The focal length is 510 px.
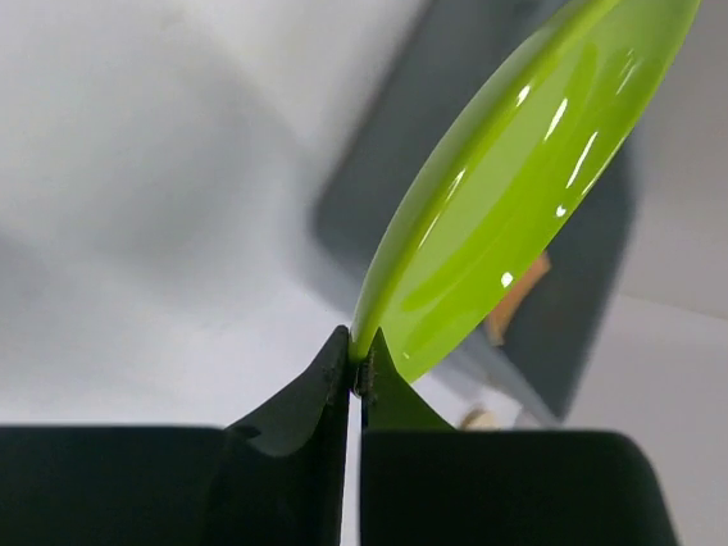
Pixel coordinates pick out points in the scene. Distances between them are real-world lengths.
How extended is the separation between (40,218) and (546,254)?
68.3 cm

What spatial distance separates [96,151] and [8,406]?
14.1 centimetres

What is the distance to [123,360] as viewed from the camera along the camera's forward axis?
30.9 centimetres

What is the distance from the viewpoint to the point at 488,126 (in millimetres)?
103

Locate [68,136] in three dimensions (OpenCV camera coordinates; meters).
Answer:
(-0.149, -0.069, 0.255)

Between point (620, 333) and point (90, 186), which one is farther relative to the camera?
point (620, 333)

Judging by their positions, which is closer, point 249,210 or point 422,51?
point 249,210

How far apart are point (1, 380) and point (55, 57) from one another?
0.163 m

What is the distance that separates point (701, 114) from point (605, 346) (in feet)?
1.895

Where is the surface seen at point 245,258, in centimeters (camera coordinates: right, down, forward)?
(-8.5, -1.1, 36.4)

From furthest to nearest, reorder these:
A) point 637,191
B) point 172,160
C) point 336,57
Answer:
point 637,191
point 336,57
point 172,160

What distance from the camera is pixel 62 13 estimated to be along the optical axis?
0.240 m

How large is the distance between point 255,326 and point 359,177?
14.1 cm

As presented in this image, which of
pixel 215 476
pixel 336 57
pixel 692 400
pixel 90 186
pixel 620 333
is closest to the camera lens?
pixel 215 476

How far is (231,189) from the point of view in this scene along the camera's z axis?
0.339 metres

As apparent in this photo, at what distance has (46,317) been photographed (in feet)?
0.881

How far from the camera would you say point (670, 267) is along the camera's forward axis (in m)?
0.861

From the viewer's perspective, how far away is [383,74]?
0.430 metres

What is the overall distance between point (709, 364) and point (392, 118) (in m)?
0.851

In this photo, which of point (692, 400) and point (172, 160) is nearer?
point (172, 160)

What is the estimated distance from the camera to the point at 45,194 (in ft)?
0.832

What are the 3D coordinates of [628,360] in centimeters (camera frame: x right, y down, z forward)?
(52.5, 17.4, 97.8)

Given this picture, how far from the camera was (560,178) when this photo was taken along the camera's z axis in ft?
0.649
